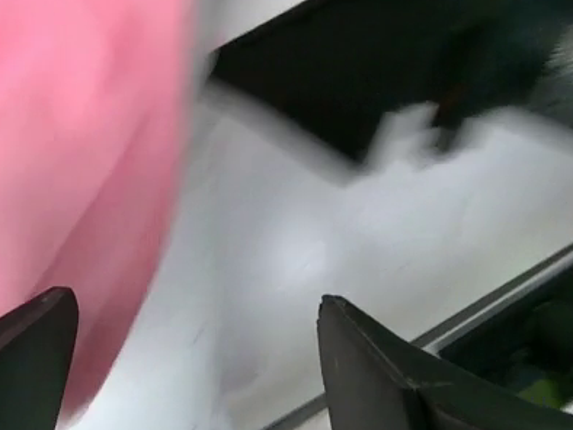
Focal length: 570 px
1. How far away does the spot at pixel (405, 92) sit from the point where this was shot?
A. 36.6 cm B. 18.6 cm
B.
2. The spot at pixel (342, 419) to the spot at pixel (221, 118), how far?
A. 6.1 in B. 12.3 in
B.
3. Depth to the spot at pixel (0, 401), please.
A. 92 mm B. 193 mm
A.
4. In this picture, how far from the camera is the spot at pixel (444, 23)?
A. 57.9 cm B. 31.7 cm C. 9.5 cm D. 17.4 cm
D.
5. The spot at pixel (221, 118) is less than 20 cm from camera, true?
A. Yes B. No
B.
